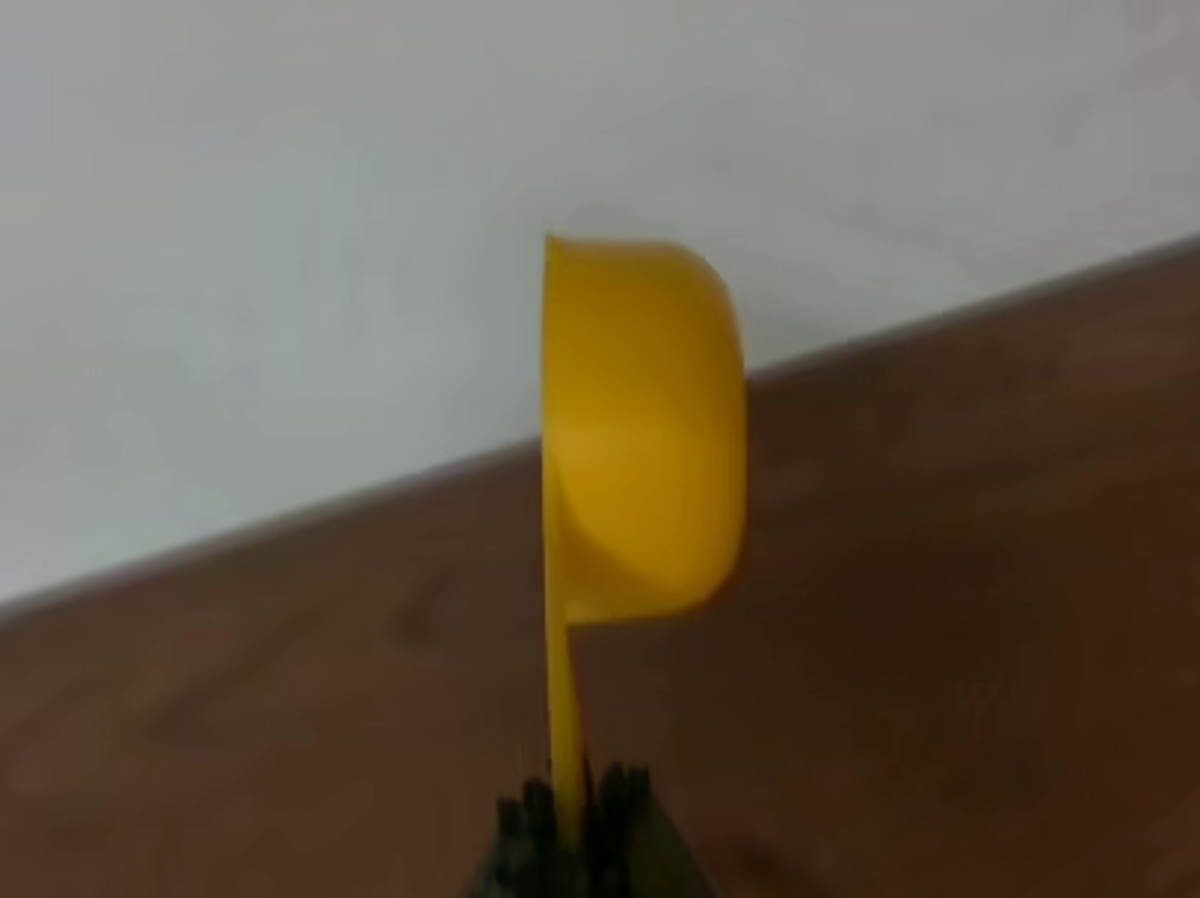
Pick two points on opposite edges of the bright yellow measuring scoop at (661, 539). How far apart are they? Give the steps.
True size ≈ 2.3 cm
Edge pixels: (546, 539), (739, 539)
Apparent size = 739 − 546 = 193 px
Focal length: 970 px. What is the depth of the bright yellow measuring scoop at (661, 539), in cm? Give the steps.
Depth = focal length × true size ÷ apparent size = 970 × 2.3 ÷ 193 = 11.6 cm
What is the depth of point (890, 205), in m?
0.475
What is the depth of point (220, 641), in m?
0.517
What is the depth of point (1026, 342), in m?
0.544
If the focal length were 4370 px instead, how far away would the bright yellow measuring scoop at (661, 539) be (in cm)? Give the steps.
Depth = focal length × true size ÷ apparent size = 4370 × 2.3 ÷ 193 = 52.1 cm
